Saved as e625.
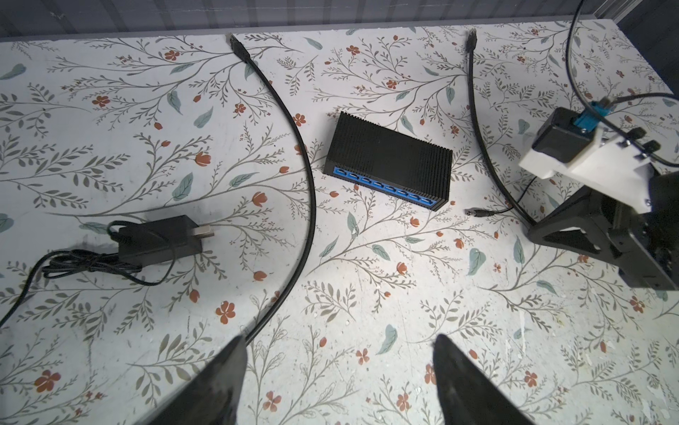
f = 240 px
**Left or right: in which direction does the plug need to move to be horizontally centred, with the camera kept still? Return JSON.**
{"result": "right"}

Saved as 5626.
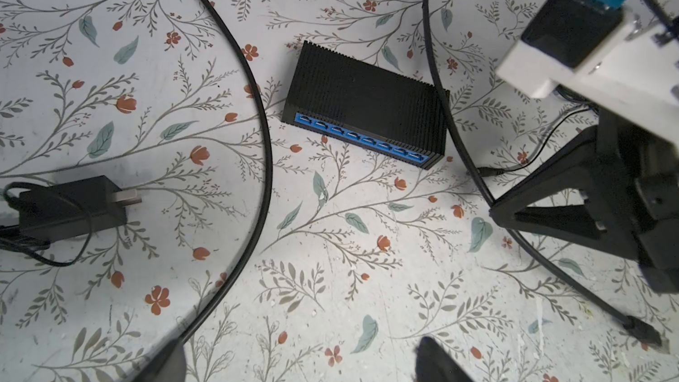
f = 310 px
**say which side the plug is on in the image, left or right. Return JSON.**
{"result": "left"}

